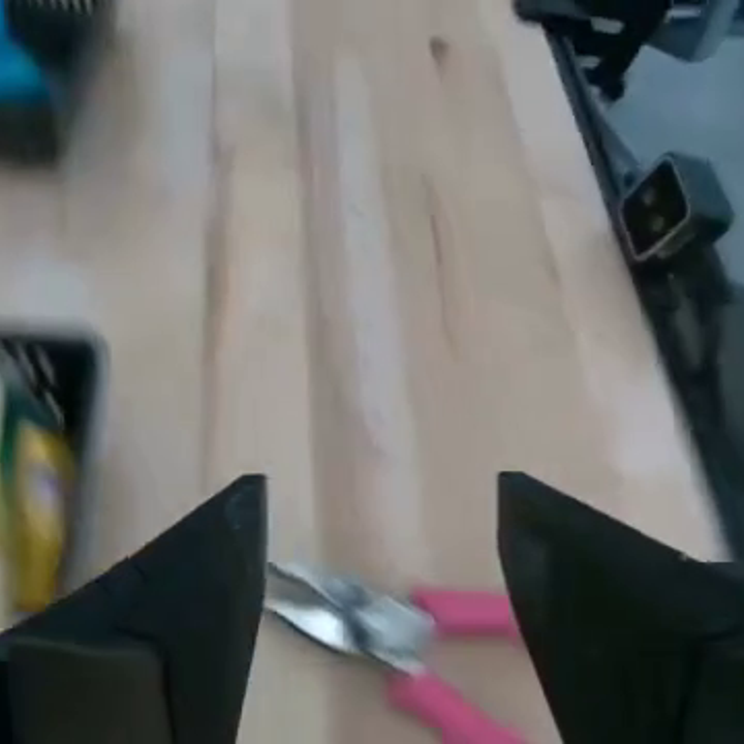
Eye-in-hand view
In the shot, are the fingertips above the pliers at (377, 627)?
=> Yes.
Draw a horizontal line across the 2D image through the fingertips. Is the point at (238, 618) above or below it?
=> In the 2D image, the point at (238, 618) is below the fingertips.
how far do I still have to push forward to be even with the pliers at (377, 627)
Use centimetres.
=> 10.7cm more.
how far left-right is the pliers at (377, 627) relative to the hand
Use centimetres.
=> From here, 1.3cm right.
